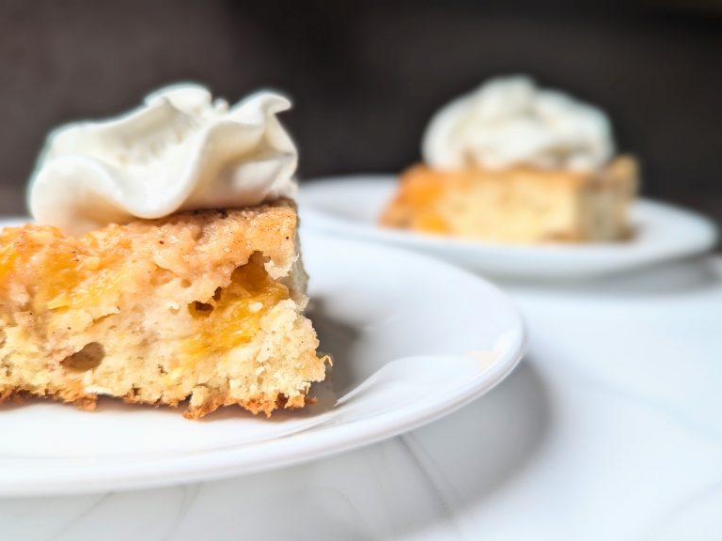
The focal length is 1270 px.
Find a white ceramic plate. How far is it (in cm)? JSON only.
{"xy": [494, 258], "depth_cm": 36.8}
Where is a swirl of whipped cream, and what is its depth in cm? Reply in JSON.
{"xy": [164, 161], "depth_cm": 26.4}
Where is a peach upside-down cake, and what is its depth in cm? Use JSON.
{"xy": [115, 315], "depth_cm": 24.6}
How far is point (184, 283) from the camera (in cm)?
24.6
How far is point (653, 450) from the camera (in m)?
0.256
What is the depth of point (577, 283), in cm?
38.6
